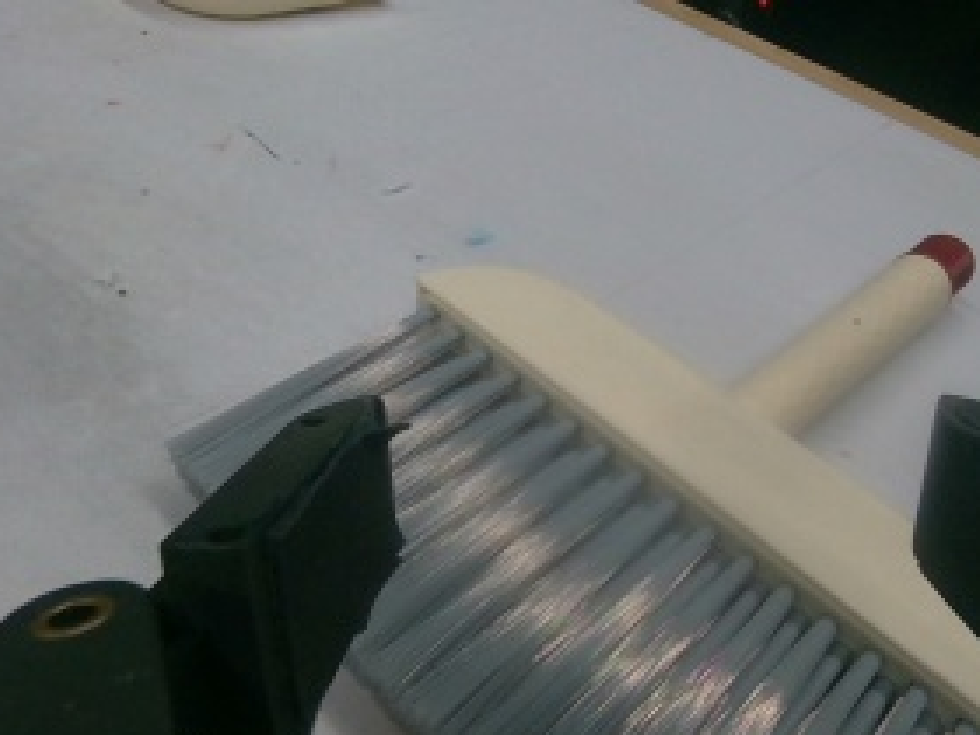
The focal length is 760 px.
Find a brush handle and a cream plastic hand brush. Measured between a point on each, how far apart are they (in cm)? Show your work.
Brush handle: at (880, 320), depth ≈ 22.5 cm
Cream plastic hand brush: at (666, 652), depth ≈ 14.4 cm
Gap across the image ≈ 10.2 cm
Depth gap = 22.5 - 14.4 = 8.1 cm
Straight-line distance = √(gap across the image² + depth gap²) = √(10.2² + 8.1²) = 13.0 cm
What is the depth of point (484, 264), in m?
0.237
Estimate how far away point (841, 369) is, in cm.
21.0
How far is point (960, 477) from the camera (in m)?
0.088
